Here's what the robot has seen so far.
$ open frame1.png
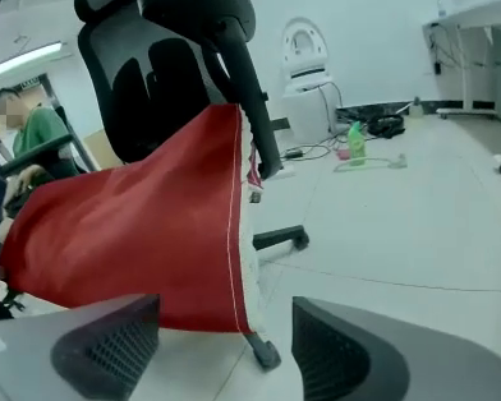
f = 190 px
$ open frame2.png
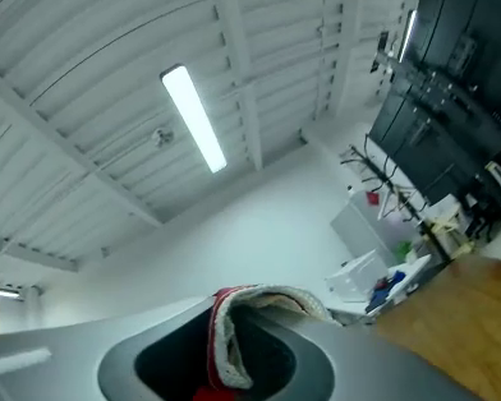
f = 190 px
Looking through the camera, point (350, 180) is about 97.2 inches away.
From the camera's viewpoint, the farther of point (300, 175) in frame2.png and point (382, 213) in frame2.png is point (300, 175) in frame2.png.
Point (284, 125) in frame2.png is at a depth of 103.6 inches.
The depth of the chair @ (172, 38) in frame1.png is 15.1 inches.
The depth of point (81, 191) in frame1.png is 12.9 inches.
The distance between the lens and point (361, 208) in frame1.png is 27.0 inches.
